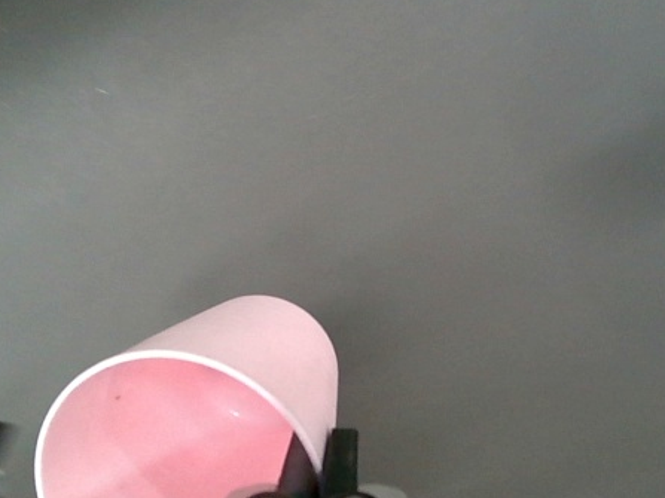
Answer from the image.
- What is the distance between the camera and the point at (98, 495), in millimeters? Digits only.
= 169
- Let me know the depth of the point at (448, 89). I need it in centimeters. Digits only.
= 55.7
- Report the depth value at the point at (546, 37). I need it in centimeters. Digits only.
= 53.5
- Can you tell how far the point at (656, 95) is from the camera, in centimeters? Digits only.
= 54.1
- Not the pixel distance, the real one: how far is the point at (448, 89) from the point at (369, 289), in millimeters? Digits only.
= 220
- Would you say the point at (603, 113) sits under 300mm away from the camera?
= No
